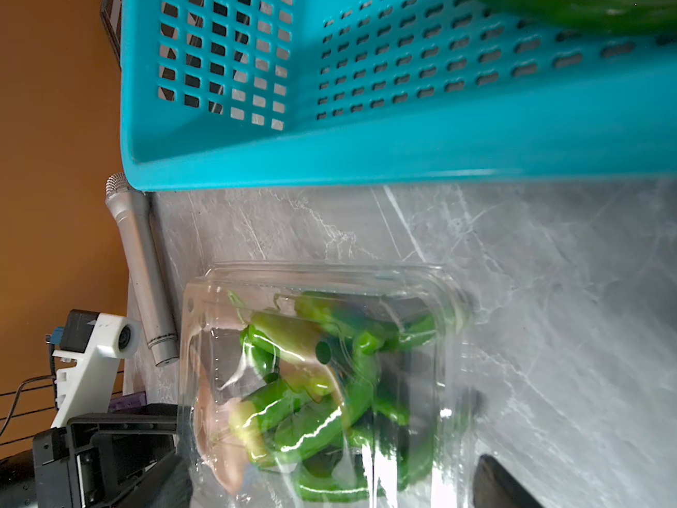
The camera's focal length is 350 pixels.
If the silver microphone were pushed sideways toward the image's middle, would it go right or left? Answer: Right
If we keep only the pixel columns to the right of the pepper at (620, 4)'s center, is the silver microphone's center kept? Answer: No
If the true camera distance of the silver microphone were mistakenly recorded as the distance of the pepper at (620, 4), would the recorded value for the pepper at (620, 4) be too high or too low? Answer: Too high
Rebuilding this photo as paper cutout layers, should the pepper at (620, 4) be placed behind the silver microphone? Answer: No
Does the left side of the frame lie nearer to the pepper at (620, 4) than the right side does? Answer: No
